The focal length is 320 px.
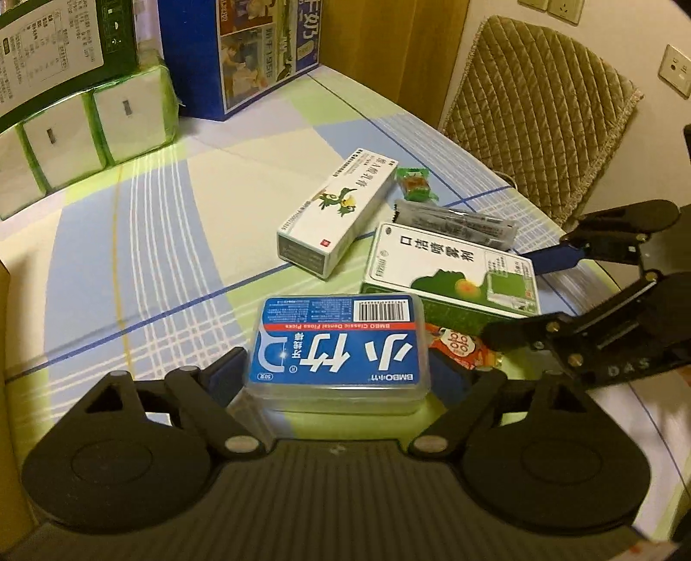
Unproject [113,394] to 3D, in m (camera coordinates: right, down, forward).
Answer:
(-0.066, 0.036, 0.073)

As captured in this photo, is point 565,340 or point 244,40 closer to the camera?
point 565,340

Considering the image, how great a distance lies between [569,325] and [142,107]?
391 millimetres

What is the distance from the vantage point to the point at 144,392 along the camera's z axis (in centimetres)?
8.0

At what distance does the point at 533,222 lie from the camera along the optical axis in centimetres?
28.1

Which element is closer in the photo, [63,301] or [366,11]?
[63,301]

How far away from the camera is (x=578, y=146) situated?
500 millimetres

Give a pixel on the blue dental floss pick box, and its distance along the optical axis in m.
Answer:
(339,341), 0.137 m

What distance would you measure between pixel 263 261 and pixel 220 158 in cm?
14.6

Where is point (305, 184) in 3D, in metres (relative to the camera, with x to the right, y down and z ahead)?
(-0.028, -0.078, 0.275)

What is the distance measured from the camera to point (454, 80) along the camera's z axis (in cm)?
75.4

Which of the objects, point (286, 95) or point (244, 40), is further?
point (286, 95)

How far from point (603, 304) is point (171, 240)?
0.281m

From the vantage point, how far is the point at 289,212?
0.251 meters

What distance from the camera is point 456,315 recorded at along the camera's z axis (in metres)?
0.176

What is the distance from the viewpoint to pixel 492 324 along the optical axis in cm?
17.1

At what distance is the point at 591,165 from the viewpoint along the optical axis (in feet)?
1.602

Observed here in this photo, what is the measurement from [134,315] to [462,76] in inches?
33.97
